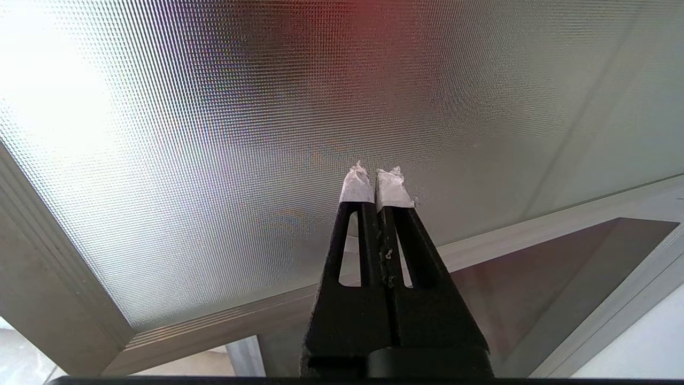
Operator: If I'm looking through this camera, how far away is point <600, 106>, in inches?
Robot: 17.0 inches
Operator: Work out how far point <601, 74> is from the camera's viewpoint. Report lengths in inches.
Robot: 16.0 inches
